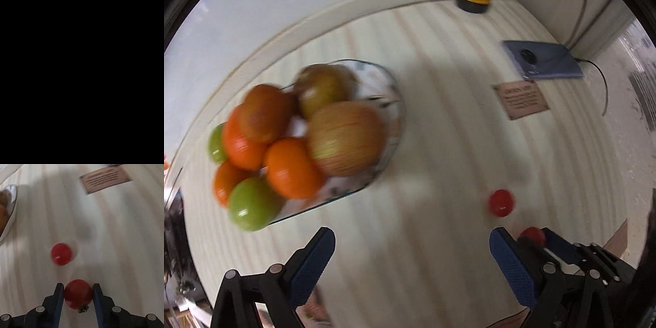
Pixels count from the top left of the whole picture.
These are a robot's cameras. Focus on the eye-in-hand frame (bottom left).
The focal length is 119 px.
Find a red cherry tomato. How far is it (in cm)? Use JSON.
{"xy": [78, 293], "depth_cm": 11.1}
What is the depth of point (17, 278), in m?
0.173
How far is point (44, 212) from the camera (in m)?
0.175
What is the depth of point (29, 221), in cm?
18.3
